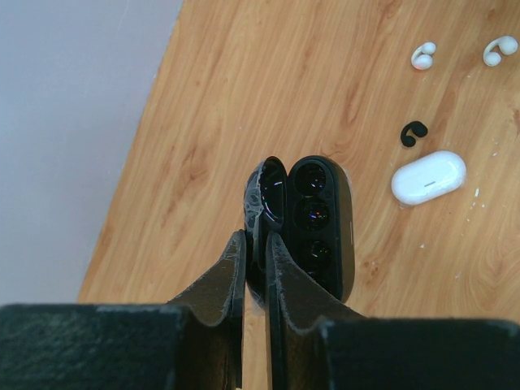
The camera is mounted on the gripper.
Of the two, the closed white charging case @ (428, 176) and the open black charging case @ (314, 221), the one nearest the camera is the open black charging case.
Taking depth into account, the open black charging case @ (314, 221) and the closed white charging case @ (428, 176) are 227 millimeters apart.
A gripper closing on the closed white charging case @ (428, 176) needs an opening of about 40 millimeters.
